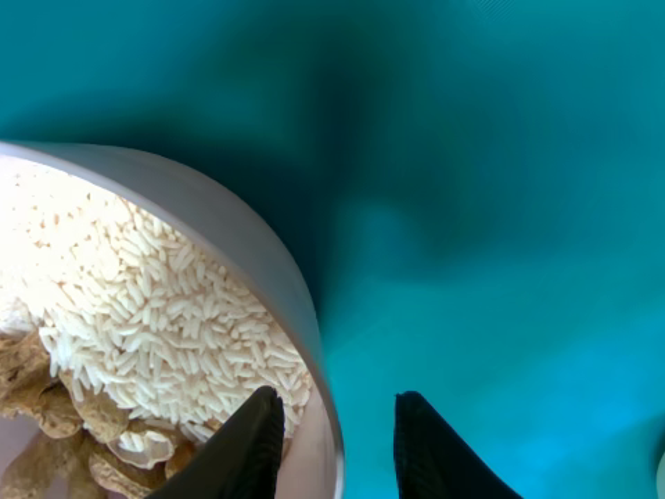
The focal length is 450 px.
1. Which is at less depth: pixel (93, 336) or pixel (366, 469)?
Pixel (93, 336)
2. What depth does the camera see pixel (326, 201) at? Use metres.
About 0.112m
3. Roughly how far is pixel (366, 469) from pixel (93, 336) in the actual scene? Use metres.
About 0.095m
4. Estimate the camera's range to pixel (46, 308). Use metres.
About 0.111m
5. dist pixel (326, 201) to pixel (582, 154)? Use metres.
About 0.060m
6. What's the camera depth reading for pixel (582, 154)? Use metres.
About 0.102m
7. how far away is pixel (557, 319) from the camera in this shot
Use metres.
About 0.119m
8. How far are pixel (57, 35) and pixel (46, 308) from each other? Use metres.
About 0.064m
